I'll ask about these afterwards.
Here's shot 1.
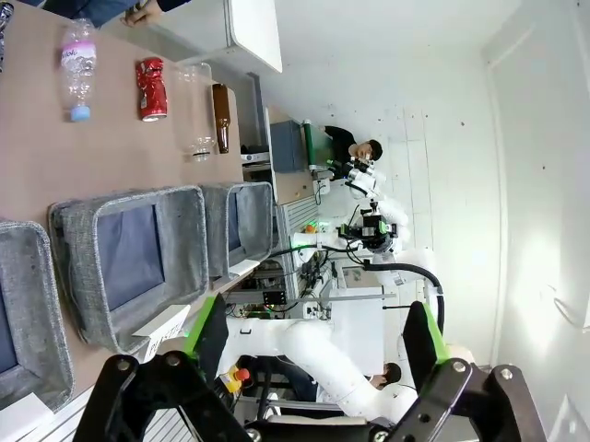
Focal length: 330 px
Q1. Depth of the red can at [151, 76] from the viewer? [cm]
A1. 57.6

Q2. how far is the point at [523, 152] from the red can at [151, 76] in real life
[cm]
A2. 272.1

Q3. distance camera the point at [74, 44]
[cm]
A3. 38.5

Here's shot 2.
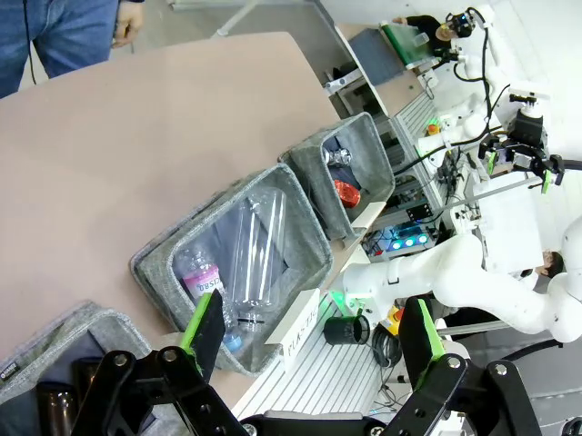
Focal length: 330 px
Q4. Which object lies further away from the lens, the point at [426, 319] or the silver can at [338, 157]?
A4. silver can at [338, 157]

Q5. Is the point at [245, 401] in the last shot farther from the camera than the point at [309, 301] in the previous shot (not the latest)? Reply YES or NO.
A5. NO.

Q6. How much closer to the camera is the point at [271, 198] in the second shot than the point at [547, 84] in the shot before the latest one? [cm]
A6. 109.5

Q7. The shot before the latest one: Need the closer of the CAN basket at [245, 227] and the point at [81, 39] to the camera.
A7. point at [81, 39]

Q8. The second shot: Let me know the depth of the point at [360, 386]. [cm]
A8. 90.1

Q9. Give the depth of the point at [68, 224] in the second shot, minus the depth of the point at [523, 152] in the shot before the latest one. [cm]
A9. -184.9

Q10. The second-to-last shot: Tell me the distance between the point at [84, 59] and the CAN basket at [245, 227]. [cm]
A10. 68.2

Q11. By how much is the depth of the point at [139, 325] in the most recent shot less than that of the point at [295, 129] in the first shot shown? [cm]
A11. 145.7

